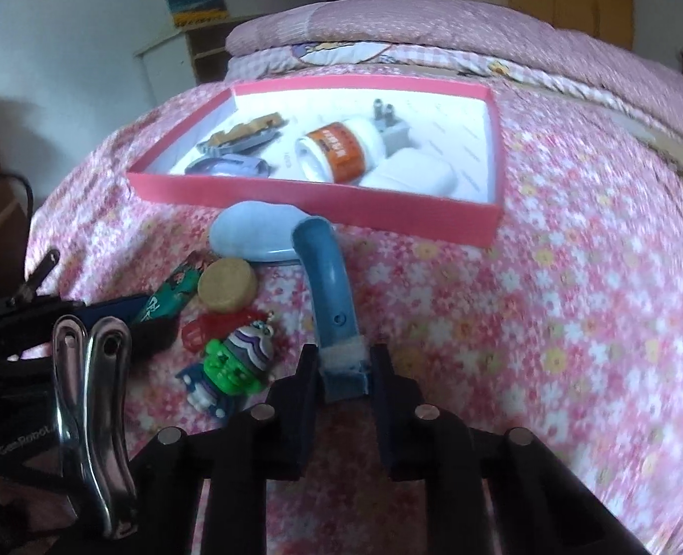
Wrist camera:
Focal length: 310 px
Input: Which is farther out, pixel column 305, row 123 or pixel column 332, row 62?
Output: pixel column 332, row 62
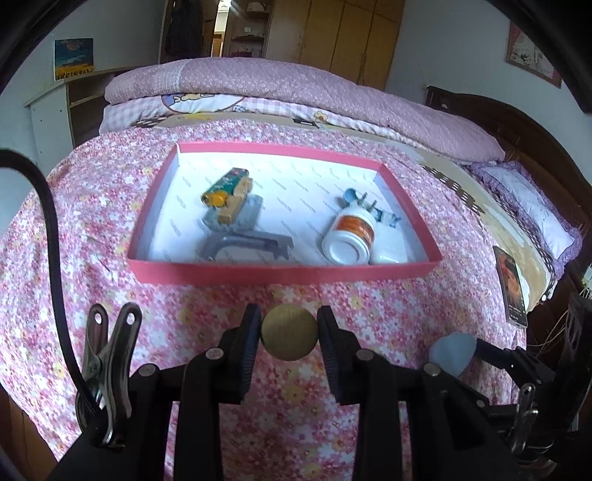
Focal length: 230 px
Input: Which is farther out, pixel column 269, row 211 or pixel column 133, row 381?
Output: pixel column 269, row 211
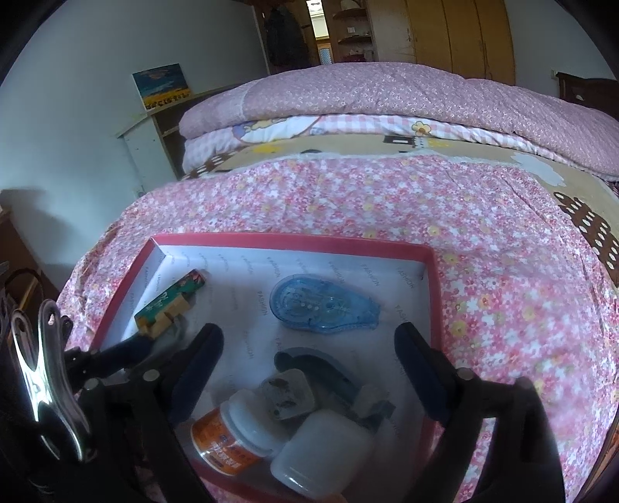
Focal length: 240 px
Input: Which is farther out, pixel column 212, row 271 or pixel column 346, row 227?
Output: pixel column 346, row 227
